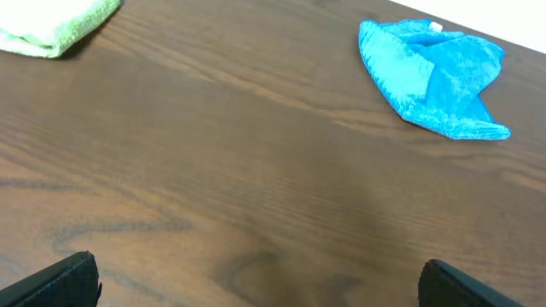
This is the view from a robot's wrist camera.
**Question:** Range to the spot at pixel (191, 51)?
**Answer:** ~0.418 metres.

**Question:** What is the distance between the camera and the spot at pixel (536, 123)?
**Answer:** ~0.504 metres.

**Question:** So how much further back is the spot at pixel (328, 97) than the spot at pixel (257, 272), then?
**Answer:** ~0.147 metres.

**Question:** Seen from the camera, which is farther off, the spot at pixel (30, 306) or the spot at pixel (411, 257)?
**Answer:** The spot at pixel (411, 257).

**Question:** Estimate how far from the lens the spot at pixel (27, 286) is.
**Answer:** ~0.068 metres.

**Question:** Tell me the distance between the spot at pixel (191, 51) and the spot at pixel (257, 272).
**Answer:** ~0.283 metres.

